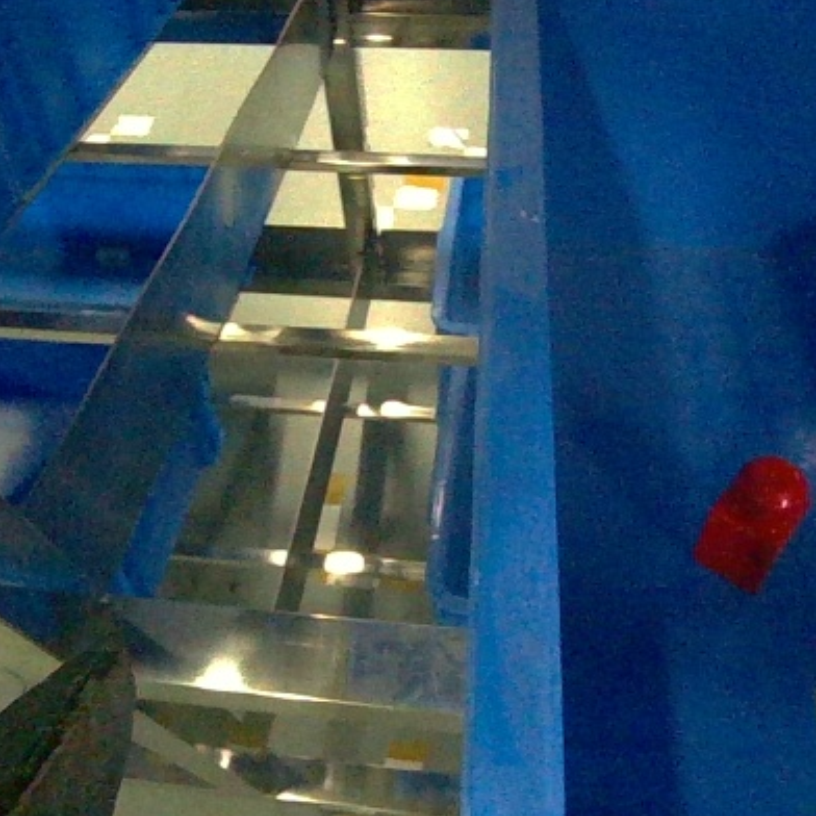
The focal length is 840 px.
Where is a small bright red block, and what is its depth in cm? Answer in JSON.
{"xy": [760, 511], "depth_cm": 32.7}
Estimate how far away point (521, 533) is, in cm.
18.7
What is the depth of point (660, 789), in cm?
30.9
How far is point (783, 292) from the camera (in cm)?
48.0
